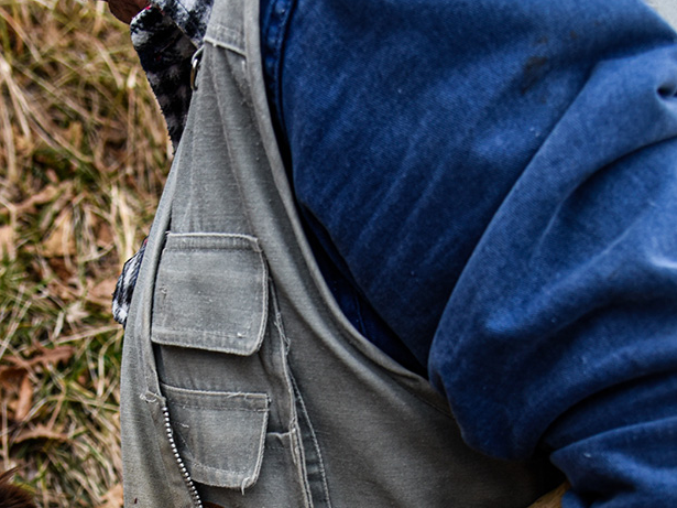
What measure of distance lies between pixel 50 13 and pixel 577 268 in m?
3.57

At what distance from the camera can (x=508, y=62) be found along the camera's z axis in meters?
0.96

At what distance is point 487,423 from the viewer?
103 cm

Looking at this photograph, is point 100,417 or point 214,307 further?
point 100,417

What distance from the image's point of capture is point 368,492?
1.29 m

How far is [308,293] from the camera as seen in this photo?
1180 millimetres

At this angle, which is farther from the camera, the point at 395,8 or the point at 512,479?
the point at 512,479

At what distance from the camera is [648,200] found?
92 cm

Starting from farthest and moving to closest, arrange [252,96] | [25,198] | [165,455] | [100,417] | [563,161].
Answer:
[25,198] > [100,417] > [165,455] > [252,96] > [563,161]

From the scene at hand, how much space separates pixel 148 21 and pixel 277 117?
0.44 m

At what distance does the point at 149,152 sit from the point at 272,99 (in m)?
2.78

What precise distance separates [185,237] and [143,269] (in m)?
0.13

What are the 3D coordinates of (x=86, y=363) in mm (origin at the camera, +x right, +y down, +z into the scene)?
(-915, 394, 3026)

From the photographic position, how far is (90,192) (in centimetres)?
355

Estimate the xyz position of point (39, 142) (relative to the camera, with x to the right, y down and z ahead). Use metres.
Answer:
(-1.27, -0.47, 3.60)

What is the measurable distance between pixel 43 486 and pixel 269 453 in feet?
6.03

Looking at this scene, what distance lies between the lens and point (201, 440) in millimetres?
1314

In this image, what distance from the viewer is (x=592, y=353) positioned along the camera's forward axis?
3.03ft

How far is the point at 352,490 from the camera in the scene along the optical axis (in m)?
1.29

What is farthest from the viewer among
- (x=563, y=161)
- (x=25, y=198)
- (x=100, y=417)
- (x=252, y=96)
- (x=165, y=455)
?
(x=25, y=198)

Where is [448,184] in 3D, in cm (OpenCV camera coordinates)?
(12, -8, 98)

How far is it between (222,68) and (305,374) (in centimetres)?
44

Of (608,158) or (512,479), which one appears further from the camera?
(512,479)
